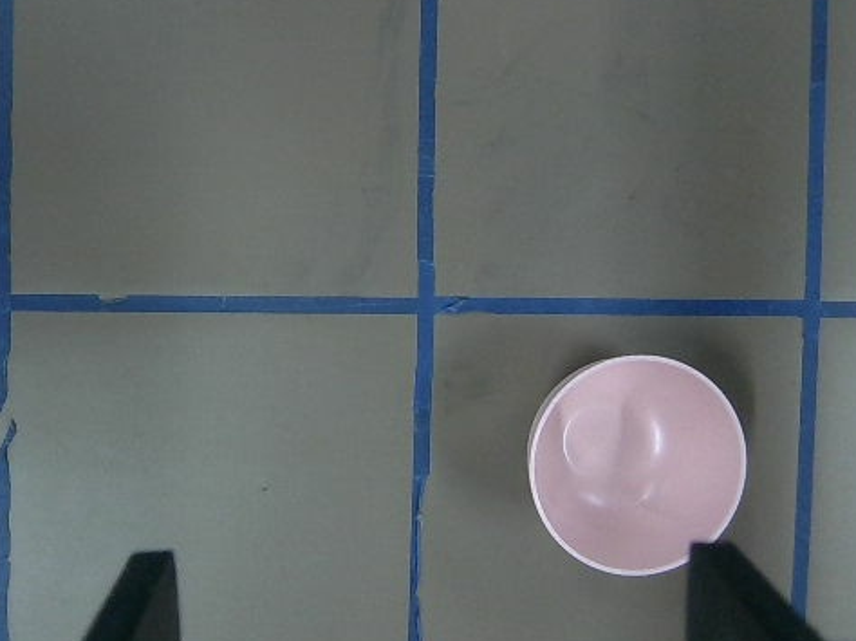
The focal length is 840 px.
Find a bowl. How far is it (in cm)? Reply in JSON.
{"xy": [636, 441], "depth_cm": 49.9}
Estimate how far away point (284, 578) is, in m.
0.493
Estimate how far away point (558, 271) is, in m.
0.496
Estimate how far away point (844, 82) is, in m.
0.500
